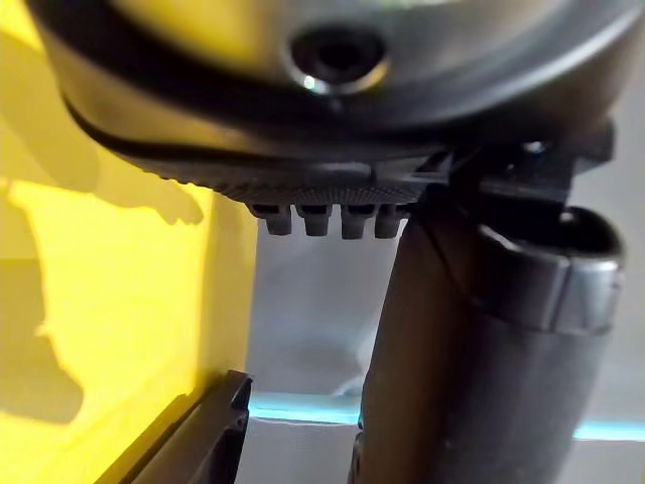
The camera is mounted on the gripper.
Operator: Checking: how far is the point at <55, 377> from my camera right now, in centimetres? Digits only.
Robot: 12.7
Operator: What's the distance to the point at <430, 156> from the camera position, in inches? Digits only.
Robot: 2.0
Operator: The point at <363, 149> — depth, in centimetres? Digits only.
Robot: 4.8
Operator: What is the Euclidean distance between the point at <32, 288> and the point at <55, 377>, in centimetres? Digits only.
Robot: 4.0
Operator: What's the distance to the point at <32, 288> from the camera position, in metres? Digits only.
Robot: 0.115
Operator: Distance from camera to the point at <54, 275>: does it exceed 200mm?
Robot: no
